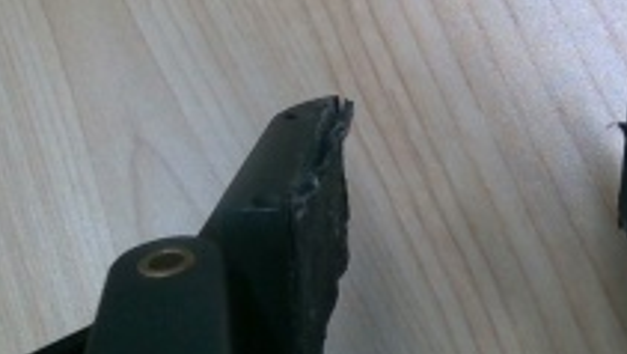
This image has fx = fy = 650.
<question>Distance of pixel (34,81) from the lens? Report lengths in centimetres.</question>
<answer>16.6 cm</answer>
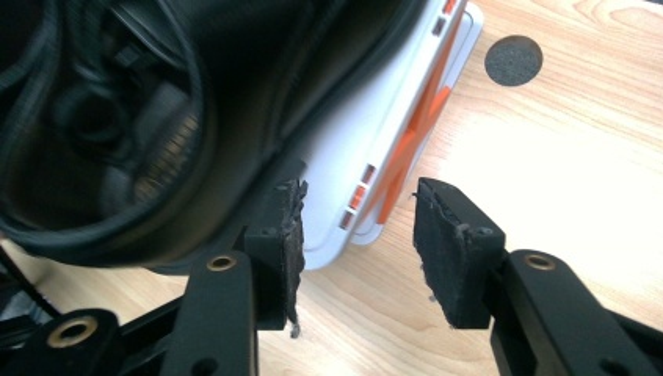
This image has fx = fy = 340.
<question>Distance of pixel (22,303) from the lens? Report lengths in centimetres.</question>
<answer>45.8 cm</answer>
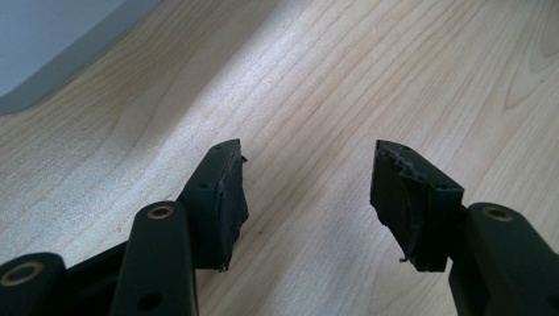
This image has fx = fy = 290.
<question>Distance of pixel (46,175) from the lens? Report lengths in centimetres.</question>
<answer>10.3 cm</answer>
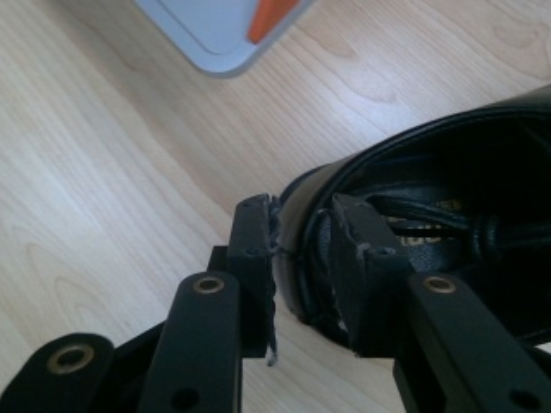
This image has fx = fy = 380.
<question>Distance of pixel (390,250) from the lens? Report lengths in centimetres.</question>
<answer>7.7 cm</answer>
